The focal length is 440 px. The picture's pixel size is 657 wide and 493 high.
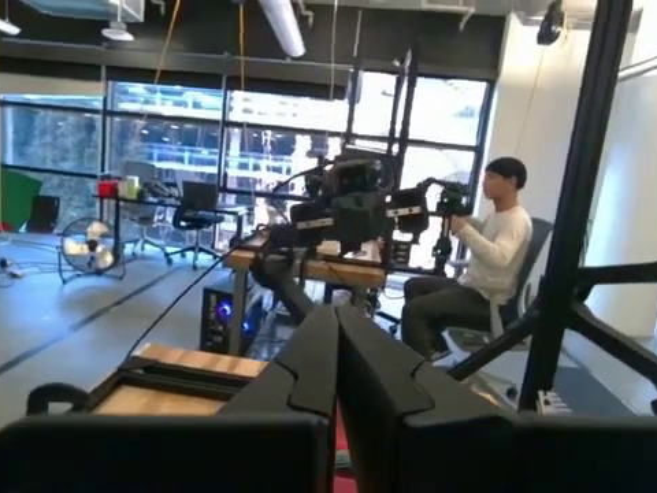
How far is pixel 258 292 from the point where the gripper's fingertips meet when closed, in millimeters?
2829

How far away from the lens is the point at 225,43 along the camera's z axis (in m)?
4.790

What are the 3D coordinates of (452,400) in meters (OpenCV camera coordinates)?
(0.017, 0.021, 0.063)

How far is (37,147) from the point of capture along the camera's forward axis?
16.361 ft

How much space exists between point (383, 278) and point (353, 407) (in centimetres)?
202.6

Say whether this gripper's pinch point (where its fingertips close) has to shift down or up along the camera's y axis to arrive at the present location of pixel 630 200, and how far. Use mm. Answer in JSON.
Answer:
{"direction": "up", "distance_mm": 416}

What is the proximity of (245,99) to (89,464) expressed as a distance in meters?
5.152

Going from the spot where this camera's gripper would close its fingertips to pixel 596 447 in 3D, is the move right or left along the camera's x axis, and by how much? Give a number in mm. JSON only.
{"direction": "right", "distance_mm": 20}

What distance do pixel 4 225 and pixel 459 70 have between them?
523.2 cm

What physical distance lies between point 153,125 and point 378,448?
17.818 ft

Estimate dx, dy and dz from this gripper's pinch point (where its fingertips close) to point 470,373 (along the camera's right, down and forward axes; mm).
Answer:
(236, 194, 654)

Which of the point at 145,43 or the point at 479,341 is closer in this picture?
the point at 479,341

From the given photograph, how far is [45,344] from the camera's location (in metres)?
2.756

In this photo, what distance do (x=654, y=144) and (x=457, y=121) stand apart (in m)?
1.707

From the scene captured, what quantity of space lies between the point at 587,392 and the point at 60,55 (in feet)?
19.888

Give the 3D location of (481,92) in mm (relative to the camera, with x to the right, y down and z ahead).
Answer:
(1581, -1606, 4747)

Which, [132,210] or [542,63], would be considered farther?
[132,210]

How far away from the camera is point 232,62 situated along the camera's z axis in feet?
15.777

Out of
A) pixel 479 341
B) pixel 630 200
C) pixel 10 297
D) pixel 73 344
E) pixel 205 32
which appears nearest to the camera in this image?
pixel 479 341

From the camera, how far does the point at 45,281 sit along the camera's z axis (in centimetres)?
392.8

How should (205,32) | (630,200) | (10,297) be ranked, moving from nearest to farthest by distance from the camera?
(10,297), (630,200), (205,32)

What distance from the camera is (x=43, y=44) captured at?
4.884 meters

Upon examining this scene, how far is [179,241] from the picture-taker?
5.015 metres

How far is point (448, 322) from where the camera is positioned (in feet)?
8.050

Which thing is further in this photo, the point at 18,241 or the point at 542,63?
the point at 18,241

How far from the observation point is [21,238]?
16.332 ft

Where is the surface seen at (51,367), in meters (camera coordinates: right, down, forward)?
(-1.647, 0.720, 2.494)
